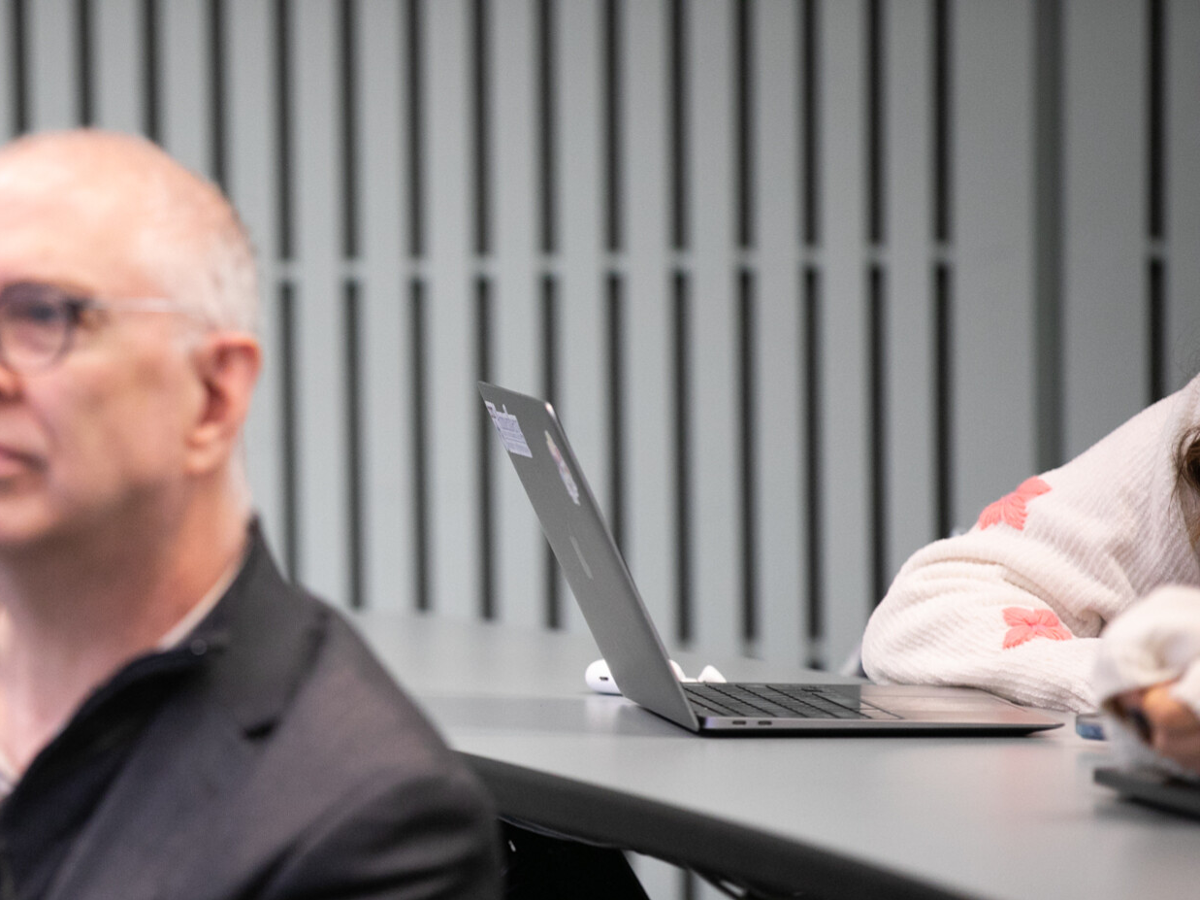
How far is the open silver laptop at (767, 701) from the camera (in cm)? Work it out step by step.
Edge pixels: (477, 386), (1043, 731)
Actual size ≈ 33.7 cm
Size in the image = √((1043 - 477)² + (731 - 386)²) = 663 px
Focal length ≈ 6960 px
Depth = focal length × actual size / size in the image = 6960 × 33.7 / 663 = 353.8 cm
